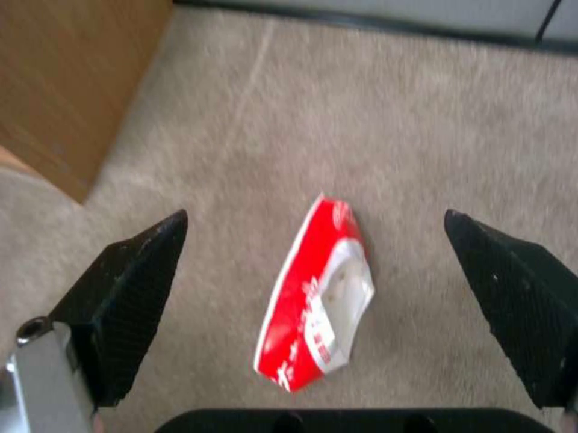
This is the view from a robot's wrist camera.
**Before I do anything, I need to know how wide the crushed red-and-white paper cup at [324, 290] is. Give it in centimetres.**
approximately 9.1 cm

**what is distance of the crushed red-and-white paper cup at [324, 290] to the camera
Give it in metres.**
approximately 0.278 m

